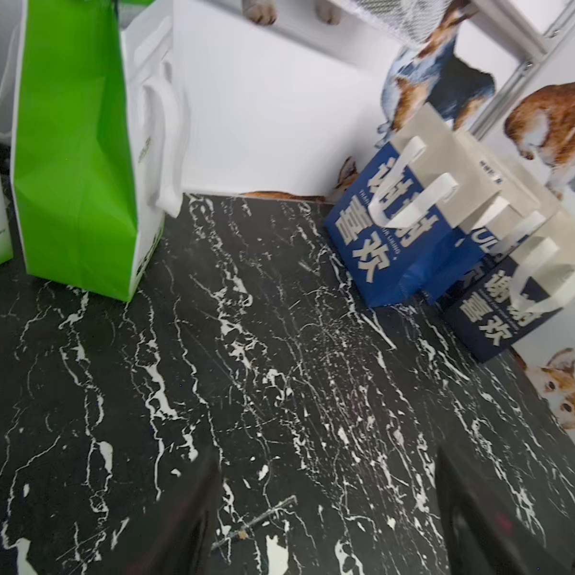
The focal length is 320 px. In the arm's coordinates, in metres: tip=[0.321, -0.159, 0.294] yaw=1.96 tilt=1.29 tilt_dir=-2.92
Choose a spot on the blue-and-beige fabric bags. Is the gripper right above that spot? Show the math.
Blue-and-beige fabric bags: at (398, 248)
Spot straight below the gripper: (171, 562)
Gap right in the picture ≈ 0.208 m
Gap up in the picture ≈ 0.367 m
Picture right, in the arm's axes = (cos(yaw), sin(yaw)) = (cos(1.96), sin(1.96)) = (-0.379, 0.925)
Picture up, in the arm's axes = (-sin(yaw), cos(yaw)) = (-0.925, -0.379)
Move = gap right × picture right + gap up × picture up = 0.208 × (-0.379, 0.925) + 0.367 × (-0.925, -0.379) = (-0.418, 0.053) m
New position = tip + move = (0.321, -0.159) + (-0.418, 0.053) = (-0.097, -0.106) m
Length of the move = √((-0.418)² + 0.053²) = 0.421 m
Lined up (within 0.02 m)? 0.421 ≥ 0.02, so no
